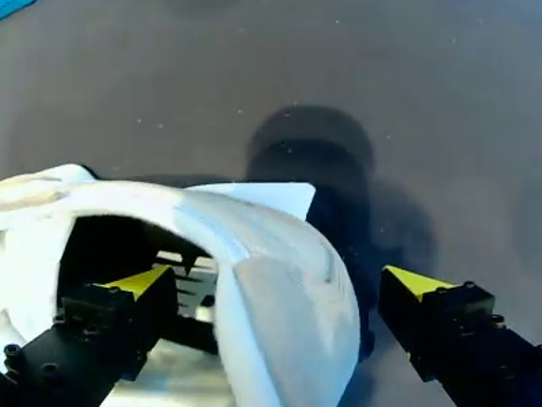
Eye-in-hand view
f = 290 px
camera depth of the surface at (197,56) - 6.2 inches
the surface at (465,54) camera range - 5.6 inches
the surface at (217,48) ↔ the surface at (466,277) distance - 8.4 inches
viewer distance to the surface at (508,94) - 5.5 inches
camera range to the surface at (466,277) - 5.8 inches
the surface at (510,84) camera depth - 5.4 inches
